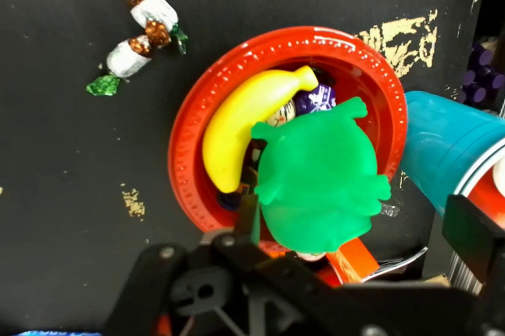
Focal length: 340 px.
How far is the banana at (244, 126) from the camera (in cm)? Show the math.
Real span: about 8.1 cm
Endpoints: (208, 174), (287, 71)
Apparent span = sqrt((287 - 208)^2 + (174 - 71)^2) = 130 px
Distance from the camera = focal length * real span / apparent span = 340 * 8.1 / 130 = 21.2 cm
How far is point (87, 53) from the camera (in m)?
0.215
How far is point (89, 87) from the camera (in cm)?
22.2
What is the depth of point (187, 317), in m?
0.113
